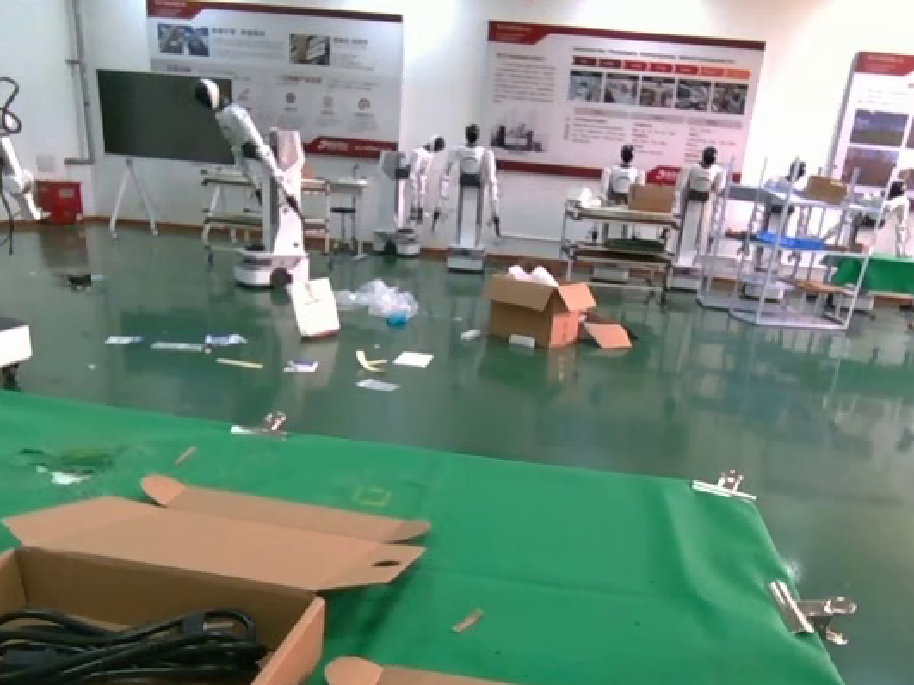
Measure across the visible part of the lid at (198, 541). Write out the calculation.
Physical span ≈ 32.4 cm
Edge pixels: (22, 514), (400, 573)
Span in the image = √((400 − 22)² + (573 − 514)²) = 383 px
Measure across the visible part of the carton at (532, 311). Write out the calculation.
Physical span ≈ 61.4 cm
Edge pixels: (491, 306), (578, 317)
Span in the image = √((578 − 491)² + (317 − 306)²) = 88 px
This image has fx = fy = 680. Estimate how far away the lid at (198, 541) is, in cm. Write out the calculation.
Depth = focal length × physical span ÷ span in the image = 680 × 32.4 ÷ 383 = 57.5 cm
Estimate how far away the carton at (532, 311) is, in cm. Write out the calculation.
Depth = focal length × physical span ÷ span in the image = 680 × 61.4 ÷ 88 = 474.5 cm
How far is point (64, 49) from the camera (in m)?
6.496
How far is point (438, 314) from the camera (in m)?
5.305
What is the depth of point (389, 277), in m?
6.219
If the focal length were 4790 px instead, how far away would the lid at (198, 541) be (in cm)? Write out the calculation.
Depth = focal length × physical span ÷ span in the image = 4790 × 32.4 ÷ 383 = 405.2 cm
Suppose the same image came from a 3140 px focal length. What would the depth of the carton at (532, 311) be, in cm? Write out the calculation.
Depth = focal length × physical span ÷ span in the image = 3140 × 61.4 ÷ 88 = 2190.9 cm
